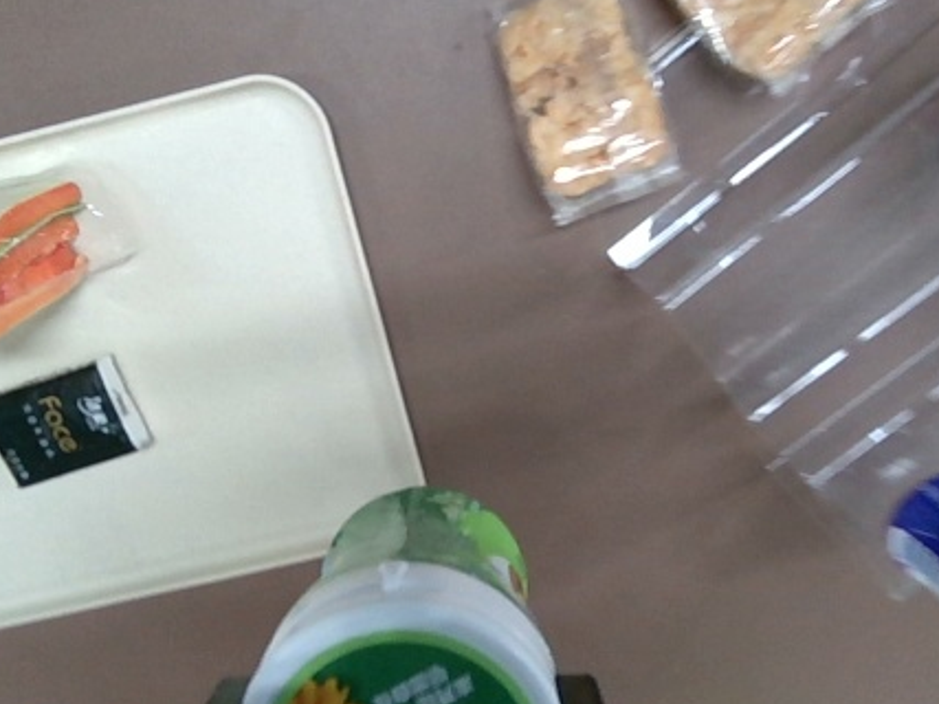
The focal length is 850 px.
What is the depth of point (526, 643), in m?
0.138
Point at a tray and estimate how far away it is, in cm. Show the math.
Location: (240, 326)
Edge pixels: (0, 141), (116, 602)
Size in pixels = sqrt((116 - 0)^2 + (602 - 141)^2) = 475 px
Physical size ≈ 27.3 cm
Distance from the camera = focal length * physical size / size in pixels = 850 * 27.3 / 475 = 48.9 cm
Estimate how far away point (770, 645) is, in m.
0.553
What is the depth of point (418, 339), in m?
0.478
